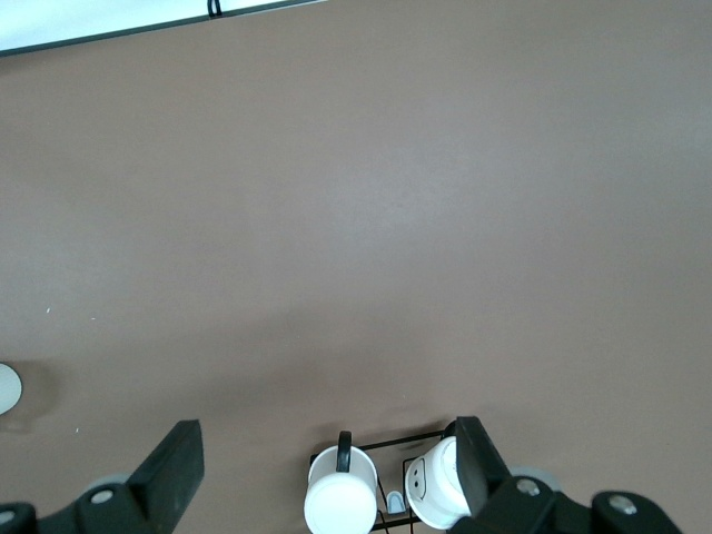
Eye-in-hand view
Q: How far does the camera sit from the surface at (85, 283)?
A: The surface at (85, 283) sits 62.5 cm from the camera.
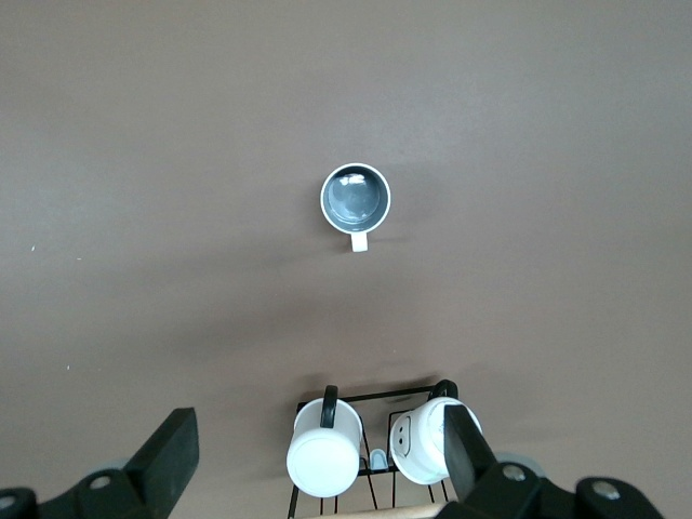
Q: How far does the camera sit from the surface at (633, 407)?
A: The surface at (633, 407) sits 63.6 cm from the camera.
